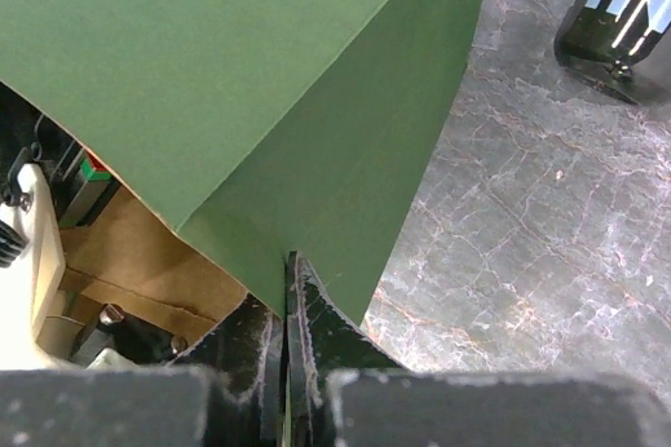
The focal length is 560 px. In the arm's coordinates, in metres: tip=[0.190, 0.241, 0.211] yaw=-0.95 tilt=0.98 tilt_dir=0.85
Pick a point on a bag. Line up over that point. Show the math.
Bag: at (175, 49)
Where the gripper would land: (330, 261)
Offset right in the image ≈ -0.016 m
Offset up in the image ≈ 0.051 m
Image right, in the arm's axes = (cos(yaw), sin(yaw)) = (cos(-0.95), sin(-0.95)) = (0.582, -0.813)
Image up, in the arm's axes = (-sin(yaw), cos(yaw)) = (0.813, 0.582)
Move = offset right × image right + offset up × image up = -0.016 × (0.582, -0.813) + 0.051 × (0.813, 0.582) = (0.032, 0.043) m
Goal = tip + move = (0.190, 0.241) + (0.032, 0.043) = (0.222, 0.284) m
Length of the move = √(0.032² + 0.043²) = 0.054 m
Lined up already (within 0.02 m)? 0.054 ≥ 0.02, so no
